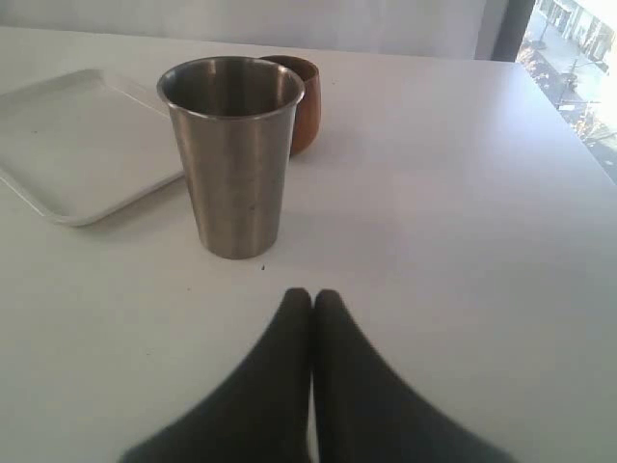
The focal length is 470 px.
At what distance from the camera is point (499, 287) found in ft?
1.108

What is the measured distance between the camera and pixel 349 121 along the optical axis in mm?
537

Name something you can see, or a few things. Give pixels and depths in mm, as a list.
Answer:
- wooden cup [308, 116]: 440 mm
- tumbler [235, 155]: 276 mm

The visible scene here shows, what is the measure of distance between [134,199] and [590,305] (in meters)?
0.348

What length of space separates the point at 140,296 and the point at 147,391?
0.072 metres

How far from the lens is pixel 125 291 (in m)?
0.319

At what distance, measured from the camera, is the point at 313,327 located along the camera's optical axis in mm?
96

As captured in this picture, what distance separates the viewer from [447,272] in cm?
34.7

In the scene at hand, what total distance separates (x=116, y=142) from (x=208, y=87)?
188mm

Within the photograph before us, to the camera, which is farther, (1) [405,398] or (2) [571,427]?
(2) [571,427]

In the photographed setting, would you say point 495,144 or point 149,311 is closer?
point 149,311

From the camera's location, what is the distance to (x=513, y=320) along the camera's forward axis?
314mm

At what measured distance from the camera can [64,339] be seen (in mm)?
287

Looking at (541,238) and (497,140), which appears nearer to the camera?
(541,238)

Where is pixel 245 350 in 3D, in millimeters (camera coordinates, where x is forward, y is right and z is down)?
(286, -37, 83)

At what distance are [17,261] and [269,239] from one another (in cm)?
17.6

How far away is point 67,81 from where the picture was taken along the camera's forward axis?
0.555m

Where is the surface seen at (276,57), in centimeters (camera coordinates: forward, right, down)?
(47.6, -3.1, -15.4)
